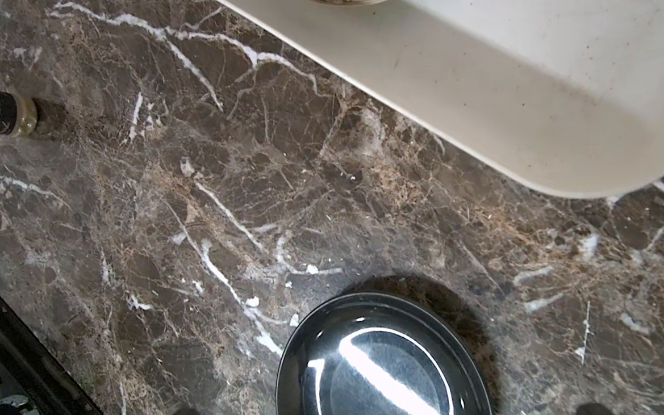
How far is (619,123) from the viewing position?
0.624ft

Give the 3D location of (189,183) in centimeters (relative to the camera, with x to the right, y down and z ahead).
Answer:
(-11.4, -1.9, 33.8)

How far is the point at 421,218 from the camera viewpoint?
0.813ft

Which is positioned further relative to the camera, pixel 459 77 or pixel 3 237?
pixel 3 237

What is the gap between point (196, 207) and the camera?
33.5 cm

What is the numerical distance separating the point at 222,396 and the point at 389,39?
0.287 meters

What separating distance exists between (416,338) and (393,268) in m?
0.045

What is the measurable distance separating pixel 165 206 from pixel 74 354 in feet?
0.583

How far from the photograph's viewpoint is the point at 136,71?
36.6cm

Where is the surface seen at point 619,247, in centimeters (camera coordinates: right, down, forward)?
(16.3, 2.1, 19.4)

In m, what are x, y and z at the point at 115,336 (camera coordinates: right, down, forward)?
(-0.192, 0.110, 0.381)

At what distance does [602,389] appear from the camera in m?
0.198

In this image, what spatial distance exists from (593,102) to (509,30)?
0.208ft

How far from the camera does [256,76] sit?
30.7 cm

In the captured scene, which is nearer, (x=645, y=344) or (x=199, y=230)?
(x=645, y=344)

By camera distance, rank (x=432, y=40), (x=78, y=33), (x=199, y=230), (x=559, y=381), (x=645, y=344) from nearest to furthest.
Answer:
(x=645, y=344) → (x=559, y=381) → (x=432, y=40) → (x=199, y=230) → (x=78, y=33)

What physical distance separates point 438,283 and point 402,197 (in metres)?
0.058

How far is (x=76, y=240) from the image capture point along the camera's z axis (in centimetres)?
40.3

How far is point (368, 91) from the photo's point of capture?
0.585 feet

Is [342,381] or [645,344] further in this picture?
[342,381]

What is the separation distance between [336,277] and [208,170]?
13.7cm

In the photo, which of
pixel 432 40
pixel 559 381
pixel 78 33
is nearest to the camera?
pixel 559 381

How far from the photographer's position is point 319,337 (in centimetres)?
27.0
